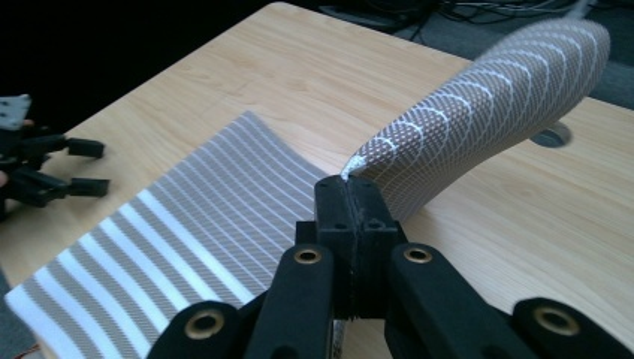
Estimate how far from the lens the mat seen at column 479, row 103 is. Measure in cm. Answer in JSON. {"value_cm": 13.9}
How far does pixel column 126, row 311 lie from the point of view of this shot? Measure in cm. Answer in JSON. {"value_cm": 30.9}
